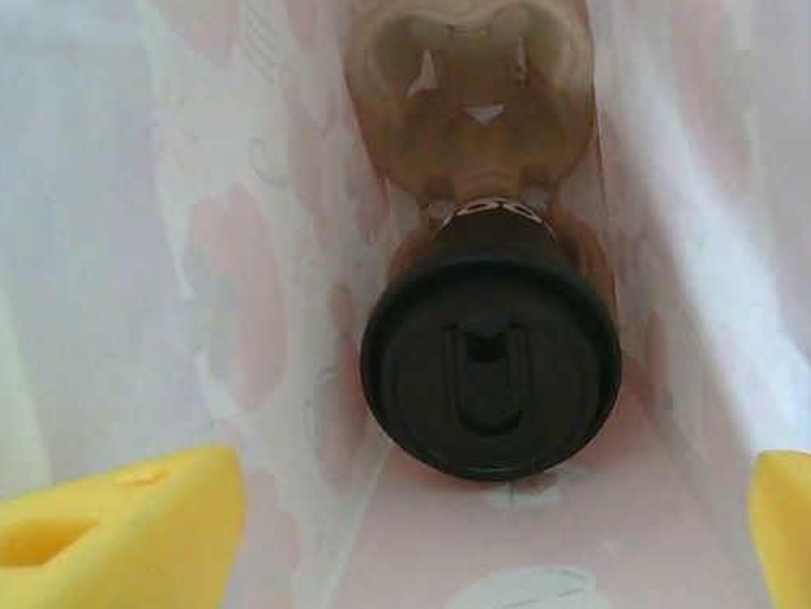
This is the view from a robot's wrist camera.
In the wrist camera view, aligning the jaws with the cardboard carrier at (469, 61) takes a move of 1 centimetre left and 2 centimetres up.
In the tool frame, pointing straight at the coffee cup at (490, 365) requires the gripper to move down.
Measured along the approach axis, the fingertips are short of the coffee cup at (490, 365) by 10 centimetres.
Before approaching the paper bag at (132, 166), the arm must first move 7 centimetres left and 4 centimetres up.
